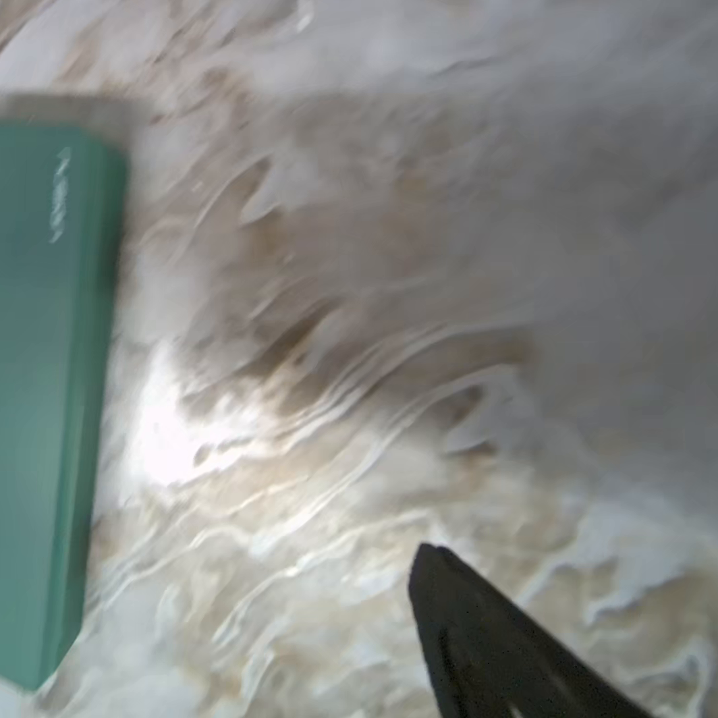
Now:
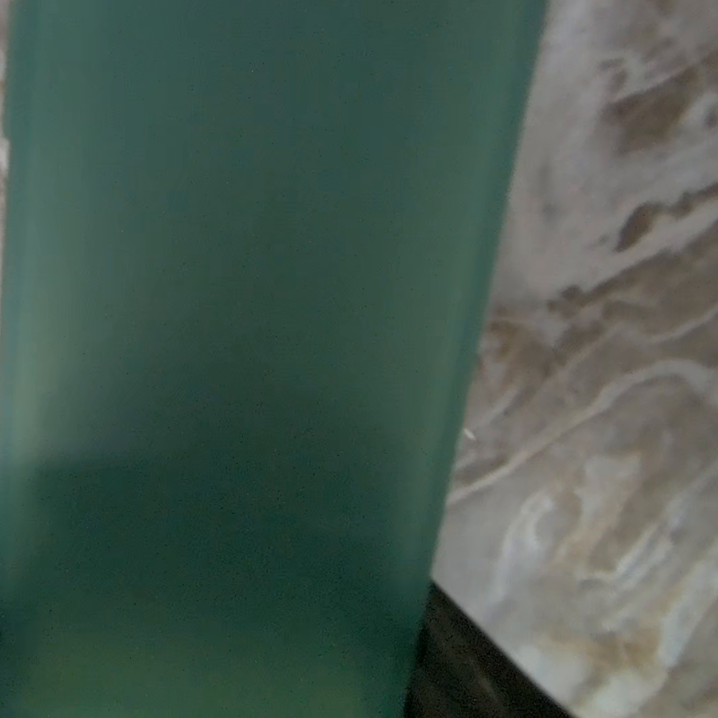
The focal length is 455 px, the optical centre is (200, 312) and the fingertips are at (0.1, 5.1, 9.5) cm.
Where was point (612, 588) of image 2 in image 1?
[213, 646]
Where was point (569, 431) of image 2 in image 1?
[182, 554]
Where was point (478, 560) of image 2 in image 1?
[146, 616]
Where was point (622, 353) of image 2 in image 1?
[202, 518]
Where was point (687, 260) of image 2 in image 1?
[227, 475]
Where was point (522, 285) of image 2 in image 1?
[152, 477]
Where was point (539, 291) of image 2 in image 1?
[160, 481]
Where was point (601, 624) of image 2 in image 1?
[210, 666]
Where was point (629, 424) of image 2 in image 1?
[211, 557]
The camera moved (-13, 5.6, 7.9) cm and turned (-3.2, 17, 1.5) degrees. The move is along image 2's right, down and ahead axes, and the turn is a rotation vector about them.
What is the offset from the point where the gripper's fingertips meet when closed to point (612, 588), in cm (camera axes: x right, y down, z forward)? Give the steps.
Match in image 1: (213, 646)
Lens distortion: small
Corrected for the turn = (213, 646) rotated by (3.2, -17, -1.5) degrees = (86, 620)
Parallax in x = 86 - 612 = -526 px
Pixels from centre = 86 - 200 = -114 px
Depth = (focal length · move right - pixels from centre · move ahead) / parallax = (455 · (-13) - (-114) · 7.9) / (-526) = (-5915 - (-900.6)) / (-526) = -5014.4 / (-526) = 9.5 cm
Right of the camera ≈ 8.7 cm
Down from the camera ≈ 5.4 cm
Offset = (right, down, depth) - fingertips = (8.7, 5.4, 9.5) - (0.1, 5.1, 9.5) = (8.6, 0.3, 0.0) cm
Is that point where the fingertips would close? no
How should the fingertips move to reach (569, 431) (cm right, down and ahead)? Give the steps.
Match in image 1: (182, 554)
Lens distortion: small
Corrected for the turn = (182, 554) rotated by (3.2, -17, -1.5) degrees = (50, 537)
Parallax in x = 50 - 569 = -519 px
Pixels from centre = 50 - 200 = -150 px
Depth = (focal length · move right - pixels from centre · move ahead) / parallax = (455 · (-13) - (-150) · 7.9) / (-519) = (-5915 - (-1185)) / (-519) = -4730 / (-519) = 9.1 cm
Right of the camera ≈ 7.4 cm
Down from the camera ≈ 2.2 cm
Offset = (right, down, depth) - fingertips = (7.4, 2.2, 9.1) - (0.1, 5.1, 9.5) = (7.3, -2.9, -0.4) cm
Is that point where the fingertips would close? no
